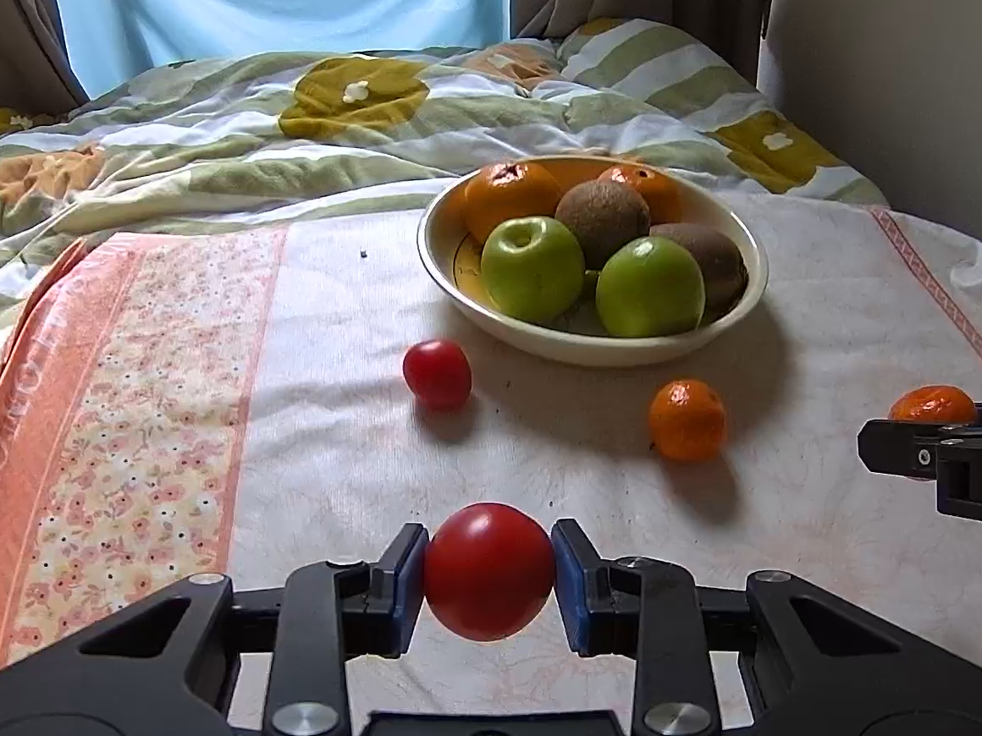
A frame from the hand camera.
Before I do anything, I need to know how wide the red tomato at [488, 568] is. Answer in millimetres. Digits only.
29
The patterned quilt at [248, 139] and the red tomato at [488, 568]: which one is nearer to the camera?
red tomato
From the camera, how far is the cream bowl at [743, 299] in millimetres? Digits only.
321
If you measured straight from the patterned quilt at [248, 139] to the red tomato at [488, 568] with a ruler, what would you get in millimetres? Digits only.
996
